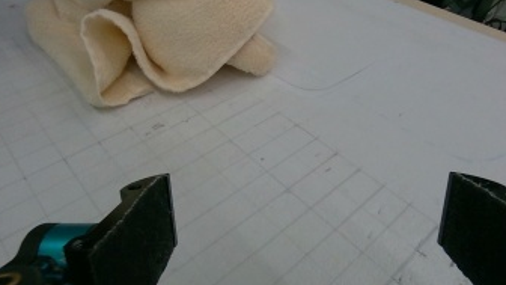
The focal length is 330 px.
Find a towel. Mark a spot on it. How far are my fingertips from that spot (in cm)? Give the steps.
Where the fingertips would meet: at (298, 196), depth ≈ 11.2 cm
Towel: at (130, 44), depth ≈ 26.2 cm
Ahead = object depth - fingertip depth = 26.2 - 11.2 = 15.0 cm
Right of the fingertips ≈ -12.3 cm
Down from the fingertips ≈ -11.3 cm
Straight-line distance = sqrt(ahead^2 + right^2 + down^2) = sqrt(15.0^2 + (-12.3)^2 + (-11.3)^2) = 22.4 cm
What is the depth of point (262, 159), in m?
0.222
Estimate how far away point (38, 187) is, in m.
0.200
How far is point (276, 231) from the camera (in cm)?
18.6
